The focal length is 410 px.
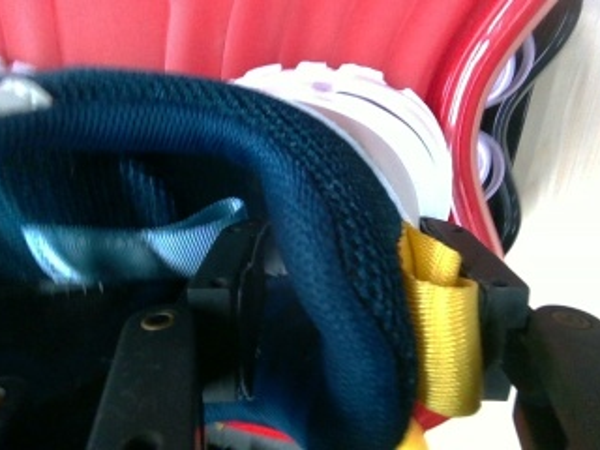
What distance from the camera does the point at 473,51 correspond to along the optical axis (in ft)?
0.43

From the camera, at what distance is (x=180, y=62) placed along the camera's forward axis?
14.0 cm

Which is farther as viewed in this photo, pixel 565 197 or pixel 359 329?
pixel 565 197

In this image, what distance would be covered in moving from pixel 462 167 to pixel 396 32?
0.05 meters

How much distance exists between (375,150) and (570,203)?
1.176 feet

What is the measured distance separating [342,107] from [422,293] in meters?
0.07

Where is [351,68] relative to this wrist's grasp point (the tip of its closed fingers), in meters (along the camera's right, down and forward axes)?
(0.008, -0.062, 0.028)

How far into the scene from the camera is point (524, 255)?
0.42m

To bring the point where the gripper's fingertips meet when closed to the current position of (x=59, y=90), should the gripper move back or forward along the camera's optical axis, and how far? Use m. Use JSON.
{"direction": "back", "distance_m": 0.035}

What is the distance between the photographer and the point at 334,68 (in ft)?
0.48

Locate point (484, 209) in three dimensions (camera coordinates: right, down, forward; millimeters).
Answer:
(69, -6, 152)

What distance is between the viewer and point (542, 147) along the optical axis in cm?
39.3

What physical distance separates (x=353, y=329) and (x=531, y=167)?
0.41 meters

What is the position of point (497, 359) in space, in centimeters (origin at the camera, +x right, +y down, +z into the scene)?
(3.6, 2.5, 7.4)

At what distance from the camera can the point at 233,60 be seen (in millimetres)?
141

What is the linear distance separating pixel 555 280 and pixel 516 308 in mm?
409

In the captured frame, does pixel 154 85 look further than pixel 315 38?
No

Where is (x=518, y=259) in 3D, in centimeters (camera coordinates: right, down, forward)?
(23.0, 3.7, 42.5)

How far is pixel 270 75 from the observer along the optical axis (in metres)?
0.14

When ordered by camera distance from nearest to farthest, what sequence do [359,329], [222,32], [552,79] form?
[359,329]
[222,32]
[552,79]

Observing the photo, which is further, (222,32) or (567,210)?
(567,210)

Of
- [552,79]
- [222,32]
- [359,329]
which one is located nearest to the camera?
[359,329]

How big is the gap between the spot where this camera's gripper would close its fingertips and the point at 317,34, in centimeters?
8.0

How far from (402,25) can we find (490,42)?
29 millimetres

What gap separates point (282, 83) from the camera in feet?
0.46

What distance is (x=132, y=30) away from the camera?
0.14m

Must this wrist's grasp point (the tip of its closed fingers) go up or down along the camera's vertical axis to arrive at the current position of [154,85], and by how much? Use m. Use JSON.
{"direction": "up", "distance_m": 0.035}
